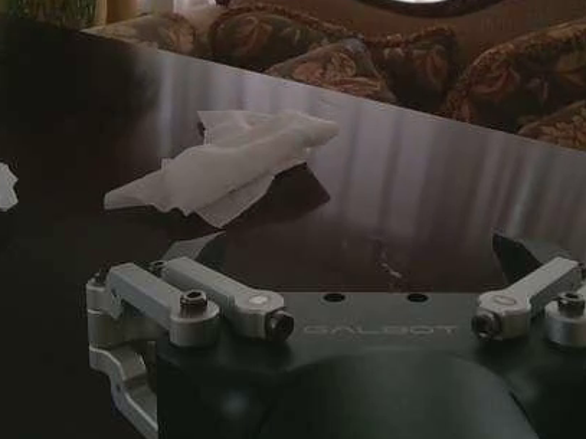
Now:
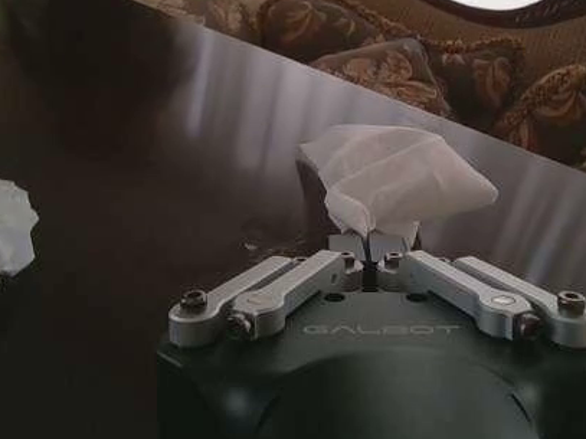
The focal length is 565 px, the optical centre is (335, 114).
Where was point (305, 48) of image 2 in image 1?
[257, 59]
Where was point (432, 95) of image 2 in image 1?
[376, 88]
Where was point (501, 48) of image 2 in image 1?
[437, 36]
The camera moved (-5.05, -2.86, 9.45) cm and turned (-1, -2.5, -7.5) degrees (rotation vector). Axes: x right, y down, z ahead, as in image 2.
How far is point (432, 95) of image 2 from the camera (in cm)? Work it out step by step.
Match in image 1: (376, 88)
Lens distortion: small
With the camera's turn undone = (376, 88) rotated by (1, 2.5, 7.5) degrees = (405, 85)
Parallax in x = 405 - 432 = -27 px
Pixels from centre = 405 - 335 = 70 px
Depth = (focal length * move right - pixels from centre * move ahead) / parallax = (565 * (-5.05) - 70 * 9.45) / (-27) = (-2853.25 - 661.5) / (-27) = -3514.75 / (-27) = 130.2 cm
